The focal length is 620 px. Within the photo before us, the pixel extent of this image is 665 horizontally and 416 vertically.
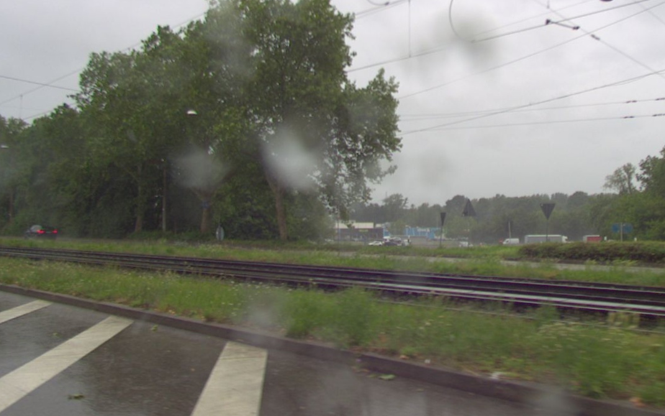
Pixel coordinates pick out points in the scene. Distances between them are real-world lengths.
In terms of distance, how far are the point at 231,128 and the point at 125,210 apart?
1150 inches

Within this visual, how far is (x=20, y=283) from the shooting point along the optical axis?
1418cm

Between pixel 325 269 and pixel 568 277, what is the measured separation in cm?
793

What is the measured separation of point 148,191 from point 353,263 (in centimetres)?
4747

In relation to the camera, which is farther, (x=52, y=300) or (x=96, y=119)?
(x=96, y=119)

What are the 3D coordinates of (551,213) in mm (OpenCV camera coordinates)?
(13886, 320, 37934)

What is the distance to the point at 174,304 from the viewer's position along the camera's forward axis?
9.47 meters

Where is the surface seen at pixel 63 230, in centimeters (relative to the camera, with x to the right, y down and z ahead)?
(-3077, 251, 7613)

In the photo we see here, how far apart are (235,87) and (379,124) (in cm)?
1117

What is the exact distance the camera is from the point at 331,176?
48371mm

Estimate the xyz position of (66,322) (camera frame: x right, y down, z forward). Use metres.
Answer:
(-5.30, 2.24, 13.27)

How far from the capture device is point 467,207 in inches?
1423

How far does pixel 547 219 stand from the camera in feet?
125

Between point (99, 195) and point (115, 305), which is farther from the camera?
point (99, 195)

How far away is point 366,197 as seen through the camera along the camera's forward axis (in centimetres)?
5076

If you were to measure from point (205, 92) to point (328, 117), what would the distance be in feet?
29.2

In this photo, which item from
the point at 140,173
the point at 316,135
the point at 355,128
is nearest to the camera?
the point at 355,128

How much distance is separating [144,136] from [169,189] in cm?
1437

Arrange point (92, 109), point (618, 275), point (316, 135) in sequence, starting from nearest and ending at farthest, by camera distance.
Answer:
1. point (618, 275)
2. point (316, 135)
3. point (92, 109)

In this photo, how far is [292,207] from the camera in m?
53.8

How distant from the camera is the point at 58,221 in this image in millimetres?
76614

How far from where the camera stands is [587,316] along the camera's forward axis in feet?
30.2

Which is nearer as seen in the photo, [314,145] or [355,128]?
[355,128]
